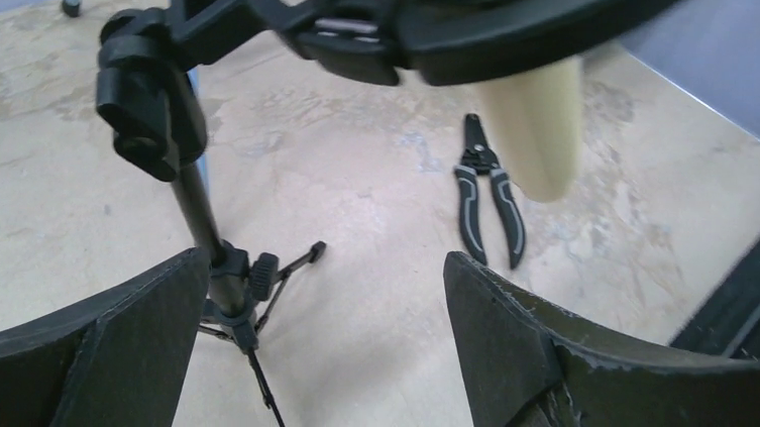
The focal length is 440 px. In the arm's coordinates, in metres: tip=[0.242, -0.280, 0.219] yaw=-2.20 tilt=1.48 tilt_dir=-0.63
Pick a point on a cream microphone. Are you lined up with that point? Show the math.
Cream microphone: at (530, 101)
Spot straight below the gripper: (326, 258)
Gap right in the picture ~ 0.063 m
Gap up in the picture ~ 0.036 m
Picture right, in the arm's axes = (cos(yaw), sin(yaw)) = (cos(-2.20), sin(-2.20)) = (-0.589, -0.808)
Picture up, in the arm's axes = (-sin(yaw), cos(yaw)) = (0.808, -0.589)
Move = gap right * picture right + gap up * picture up = 0.063 * (-0.589, -0.808) + 0.036 * (0.808, -0.589) = (-0.008, -0.072) m
Goal = tip + move = (0.242, -0.280) + (-0.008, -0.072) = (0.234, -0.352) m
Distance to move = sqrt((-0.008)**2 + (-0.072)**2) = 0.072 m
Lined up (within 0.02 m)? 0.072 >= 0.02, so no
